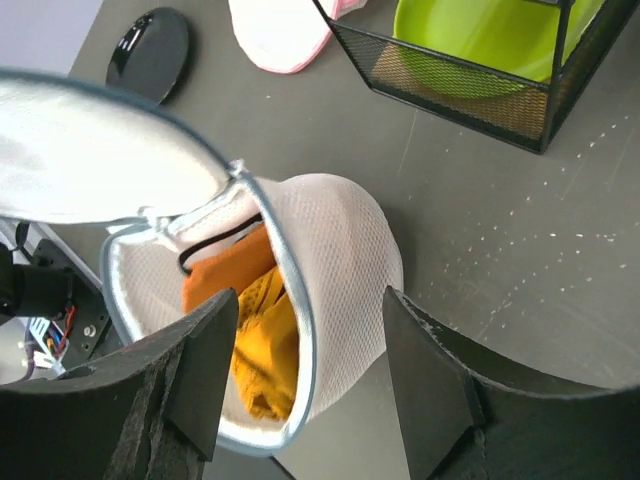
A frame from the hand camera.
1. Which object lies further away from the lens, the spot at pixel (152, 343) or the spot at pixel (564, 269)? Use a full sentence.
Of the pair the spot at pixel (152, 343) and the spot at pixel (564, 269), the one farther out is the spot at pixel (564, 269).
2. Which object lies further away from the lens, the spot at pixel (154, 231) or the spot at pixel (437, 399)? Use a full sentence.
Of the pair the spot at pixel (154, 231) and the spot at pixel (437, 399), the one farther out is the spot at pixel (154, 231).
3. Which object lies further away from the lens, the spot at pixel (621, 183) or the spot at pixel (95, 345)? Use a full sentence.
Of the pair the spot at pixel (621, 183) and the spot at pixel (95, 345), the one farther out is the spot at pixel (95, 345).
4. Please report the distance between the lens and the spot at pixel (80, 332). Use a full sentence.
The camera is separated from the spot at pixel (80, 332) by 47 centimetres.
